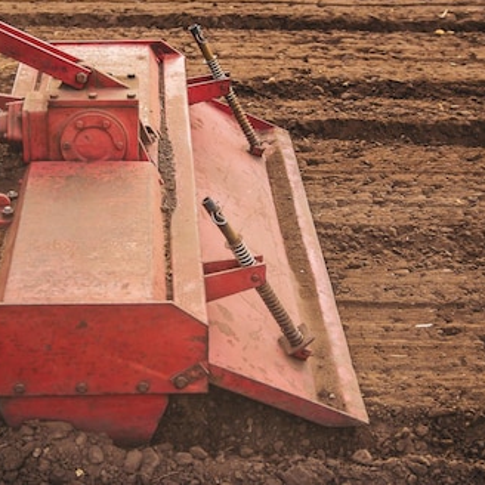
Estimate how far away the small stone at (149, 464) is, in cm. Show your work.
Opposite edges: (151, 447), (143, 481)
Real size ≈ 9.7 cm
Apparent size = √((151 − 143)² + (481 − 447)²) = 35 px
Focal length ≈ 1020 px
Depth = focal length × real size ÷ apparent size = 1020 × 9.7 ÷ 35 = 282.7 cm
